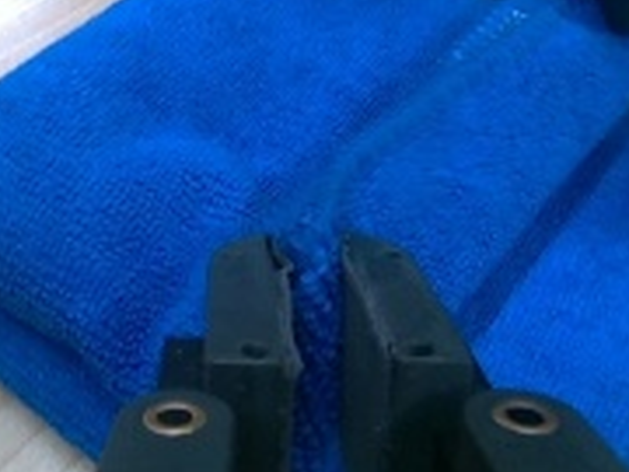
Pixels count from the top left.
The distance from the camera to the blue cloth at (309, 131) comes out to 0.167 m.
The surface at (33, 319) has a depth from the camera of 0.127 m.
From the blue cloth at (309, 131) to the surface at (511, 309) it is 0.057 m.
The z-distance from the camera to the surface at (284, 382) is 0.074 m.
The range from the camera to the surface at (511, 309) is 0.145 m.
